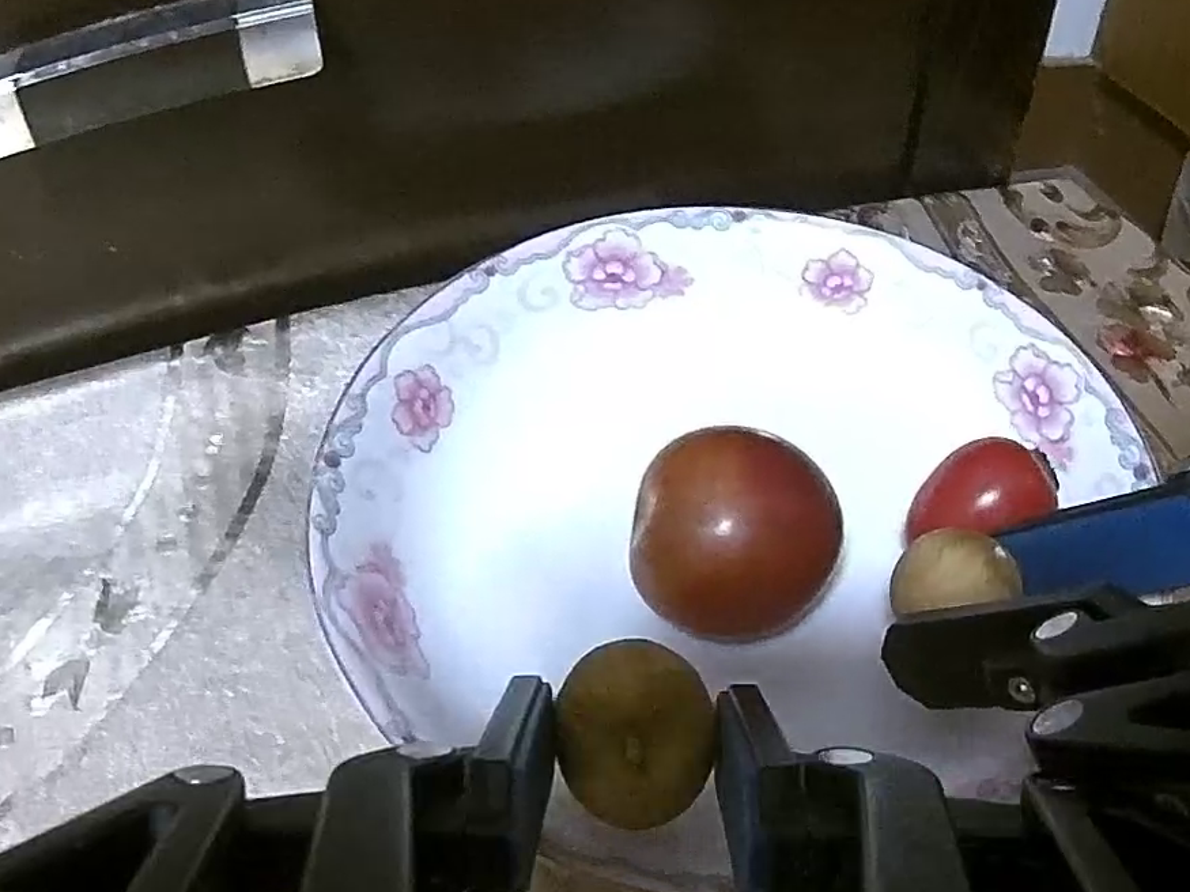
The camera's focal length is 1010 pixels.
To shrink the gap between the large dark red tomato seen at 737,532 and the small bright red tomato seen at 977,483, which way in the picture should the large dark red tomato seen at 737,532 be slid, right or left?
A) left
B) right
B
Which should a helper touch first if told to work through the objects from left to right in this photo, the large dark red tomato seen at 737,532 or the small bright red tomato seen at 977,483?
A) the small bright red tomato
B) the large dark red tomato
B
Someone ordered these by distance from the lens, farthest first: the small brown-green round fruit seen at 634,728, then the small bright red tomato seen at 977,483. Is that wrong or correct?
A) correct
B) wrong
B
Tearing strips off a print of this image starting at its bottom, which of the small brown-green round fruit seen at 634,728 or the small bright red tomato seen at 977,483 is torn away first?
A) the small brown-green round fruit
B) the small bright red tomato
A
